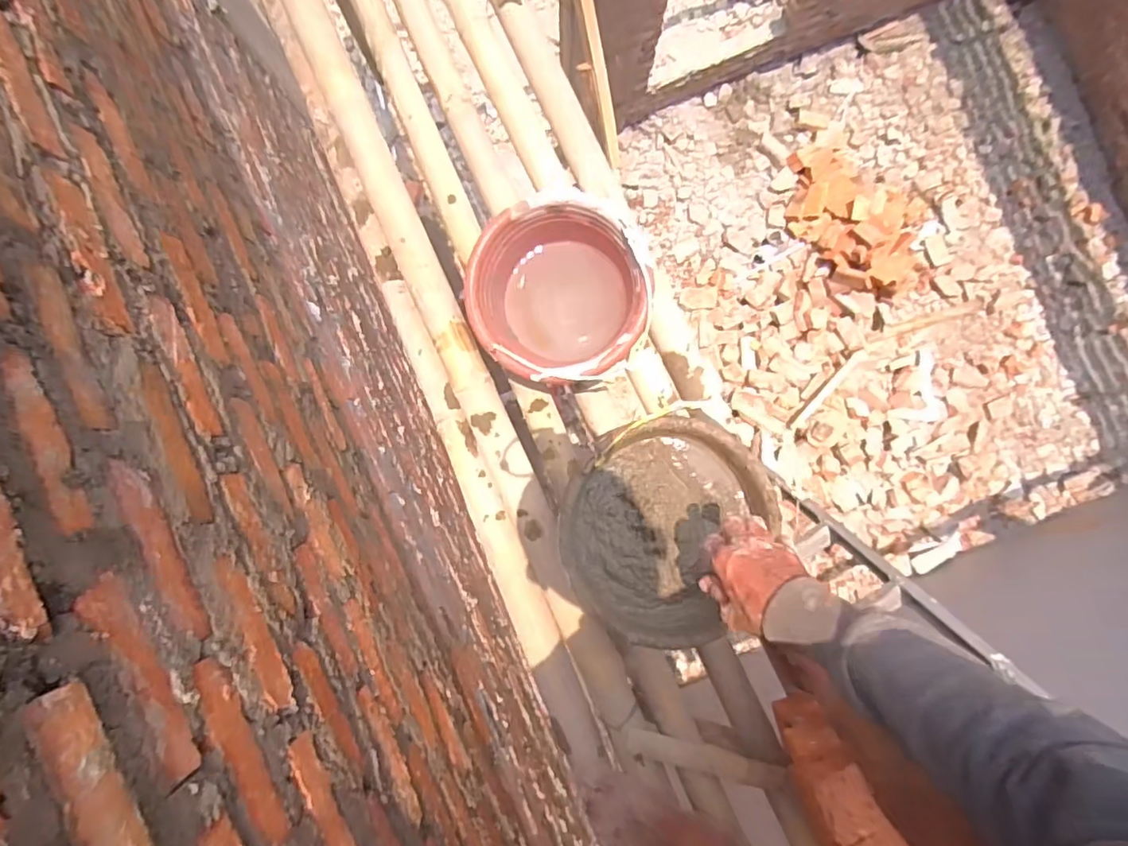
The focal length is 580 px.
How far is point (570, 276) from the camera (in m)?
0.753
